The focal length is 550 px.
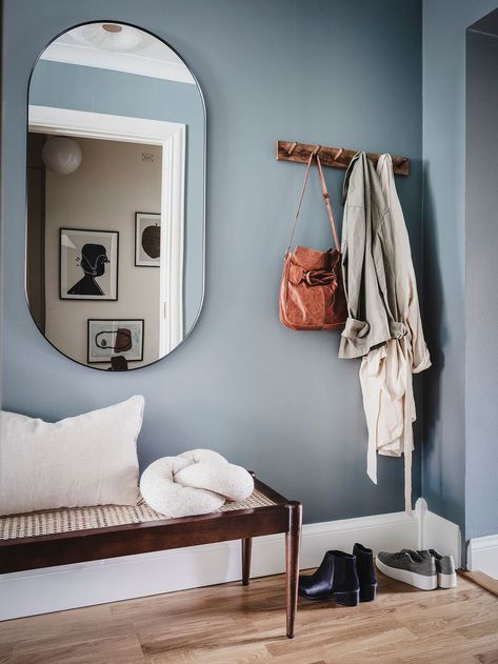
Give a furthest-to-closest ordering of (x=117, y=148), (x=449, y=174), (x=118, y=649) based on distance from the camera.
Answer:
(x=449, y=174) → (x=117, y=148) → (x=118, y=649)

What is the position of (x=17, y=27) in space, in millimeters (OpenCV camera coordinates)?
(-802, -1054, 1913)

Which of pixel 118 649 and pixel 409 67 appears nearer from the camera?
pixel 118 649

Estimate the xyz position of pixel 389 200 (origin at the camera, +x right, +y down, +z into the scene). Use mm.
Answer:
(584, -549, 2303)

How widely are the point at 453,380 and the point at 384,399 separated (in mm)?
334

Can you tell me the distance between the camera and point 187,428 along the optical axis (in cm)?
214

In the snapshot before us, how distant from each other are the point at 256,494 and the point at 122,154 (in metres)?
1.32

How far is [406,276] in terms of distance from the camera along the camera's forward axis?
7.49 ft

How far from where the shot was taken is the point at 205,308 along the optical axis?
7.10 ft

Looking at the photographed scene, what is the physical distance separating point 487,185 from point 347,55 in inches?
32.4

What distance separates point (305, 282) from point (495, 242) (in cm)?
86

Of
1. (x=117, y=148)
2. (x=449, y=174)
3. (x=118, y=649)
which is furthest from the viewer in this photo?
(x=449, y=174)

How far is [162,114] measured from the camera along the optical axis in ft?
6.84

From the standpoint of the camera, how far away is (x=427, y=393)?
2502 millimetres

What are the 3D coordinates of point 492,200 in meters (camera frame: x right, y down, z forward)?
(1.03, -0.56, 2.34)

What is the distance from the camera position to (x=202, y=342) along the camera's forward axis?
2.16 meters

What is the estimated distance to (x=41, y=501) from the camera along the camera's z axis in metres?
1.74

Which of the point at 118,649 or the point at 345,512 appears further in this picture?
the point at 345,512

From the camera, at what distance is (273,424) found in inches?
89.1

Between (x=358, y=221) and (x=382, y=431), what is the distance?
0.86 m

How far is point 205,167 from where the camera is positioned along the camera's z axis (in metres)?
2.15

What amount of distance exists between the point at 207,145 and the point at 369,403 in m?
1.23

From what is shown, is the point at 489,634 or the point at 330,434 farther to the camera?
the point at 330,434
